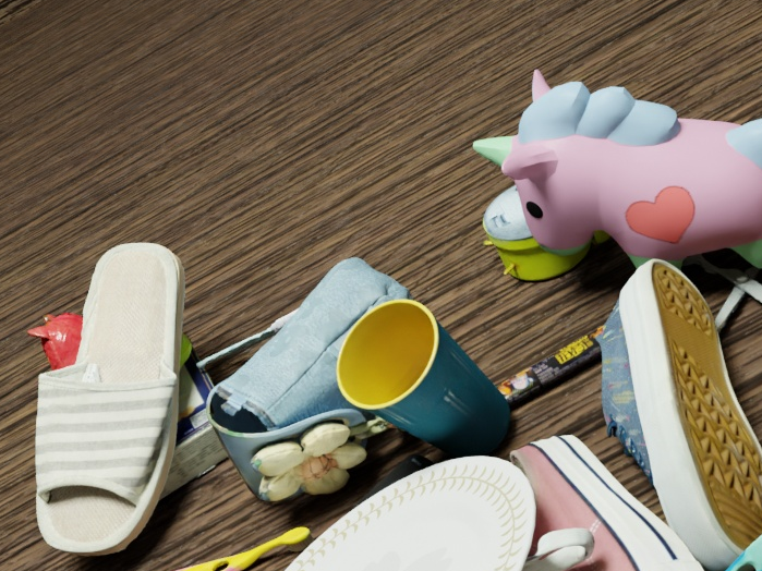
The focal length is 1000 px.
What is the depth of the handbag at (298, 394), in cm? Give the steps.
Opposite edges: (229, 457), (408, 290)
Physical size parallel to the image plane ≈ 18.4 cm
Size in the image = √((408 - 229)² + (457 - 290)²) = 245 px
Depth = focal length · physical size / size in the image = 1000 · 18.4 / 245 = 75.1 cm
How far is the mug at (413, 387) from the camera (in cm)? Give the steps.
Opposite edges: (344, 340), (509, 426)
Physical size parallel to the image plane ≈ 12.8 cm
Size in the image = √((509 - 344)² + (426 - 340)²) = 186 px
Depth = focal length · physical size / size in the image = 1000 · 12.8 / 186 = 68.8 cm
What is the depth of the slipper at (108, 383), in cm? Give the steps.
Opposite edges: (117, 245), (102, 555)
Physical size parallel to the image plane ≈ 25.3 cm
Size in the image = √((117 - 102)² + (555 - 245)²) = 310 px
Depth = focal length · physical size / size in the image = 1000 · 25.3 / 310 = 81.6 cm
